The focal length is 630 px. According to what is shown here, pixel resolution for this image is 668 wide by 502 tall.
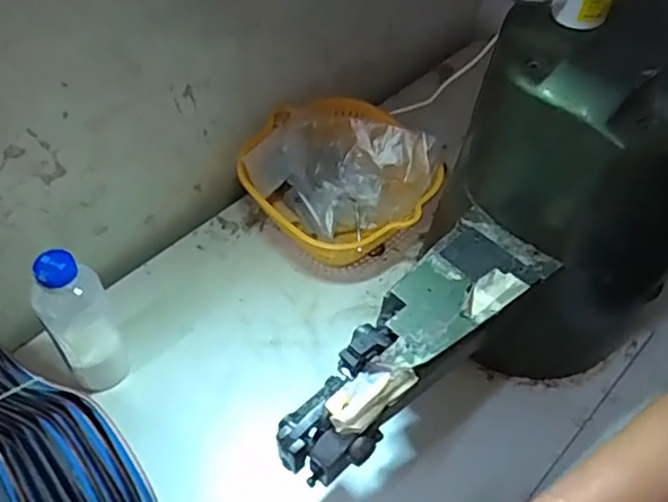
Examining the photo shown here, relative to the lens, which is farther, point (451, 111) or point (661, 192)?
point (451, 111)

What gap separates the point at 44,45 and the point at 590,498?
502mm

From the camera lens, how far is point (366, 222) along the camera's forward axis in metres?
0.74

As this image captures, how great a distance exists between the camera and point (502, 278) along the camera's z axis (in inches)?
19.45

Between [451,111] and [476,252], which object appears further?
[451,111]

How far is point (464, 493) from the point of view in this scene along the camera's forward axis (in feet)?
1.91

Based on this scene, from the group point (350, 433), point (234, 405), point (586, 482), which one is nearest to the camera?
point (586, 482)

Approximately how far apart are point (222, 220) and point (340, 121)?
181 mm

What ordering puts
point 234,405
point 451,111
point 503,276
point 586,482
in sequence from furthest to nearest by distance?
point 451,111 > point 234,405 > point 503,276 > point 586,482

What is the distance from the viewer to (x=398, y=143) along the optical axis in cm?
72.4

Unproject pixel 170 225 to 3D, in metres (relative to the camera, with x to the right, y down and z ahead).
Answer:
(-0.192, -0.031, 0.739)

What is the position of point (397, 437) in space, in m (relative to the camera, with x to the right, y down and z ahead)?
(0.062, 0.180, 0.607)

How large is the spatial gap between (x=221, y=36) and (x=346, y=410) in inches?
15.78

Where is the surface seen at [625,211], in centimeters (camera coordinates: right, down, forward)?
(22.0, -3.0, 47.7)

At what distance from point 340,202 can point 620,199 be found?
329 millimetres

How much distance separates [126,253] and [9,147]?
0.669 ft

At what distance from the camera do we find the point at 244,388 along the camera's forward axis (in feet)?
2.06

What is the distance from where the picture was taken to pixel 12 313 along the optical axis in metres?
0.62

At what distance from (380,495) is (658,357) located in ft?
1.12

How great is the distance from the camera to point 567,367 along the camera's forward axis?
0.66m

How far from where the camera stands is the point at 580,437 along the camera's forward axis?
604mm

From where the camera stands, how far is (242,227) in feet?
2.46

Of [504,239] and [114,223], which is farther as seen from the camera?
[114,223]
